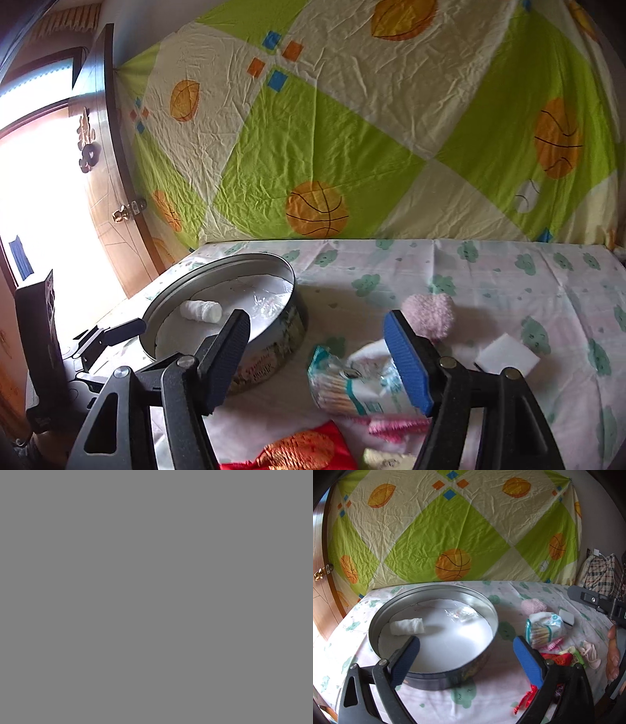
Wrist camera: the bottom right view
[request] How much further from the lens than the cloud-print sheet at pixel [434, 702] is the round metal tin at pixel [490, 609]?
[reply] Subtracting the depth of the cloud-print sheet at pixel [434, 702] from that of the round metal tin at pixel [490, 609] gives 0.122 meters.
[request] How much further from the lens than the rolled white cloth at pixel [407, 627] is the pink fluffy puff at pixel [533, 606]?
[reply] The additional distance from the camera to the pink fluffy puff at pixel [533, 606], beyond the rolled white cloth at pixel [407, 627], is 0.066 meters.
[request] The white sponge block at pixel [566, 618] and the point at [449, 682]: which is further from the camera?
[reply] Checking the white sponge block at pixel [566, 618] against the point at [449, 682], the farther from the camera turns out to be the white sponge block at pixel [566, 618].
[request] Could you work out the distance between the rolled white cloth at pixel [407, 627] and the pink fluffy puff at pixel [533, 606]?
[reply] The actual distance between the rolled white cloth at pixel [407, 627] and the pink fluffy puff at pixel [533, 606] is close to 0.329 meters.
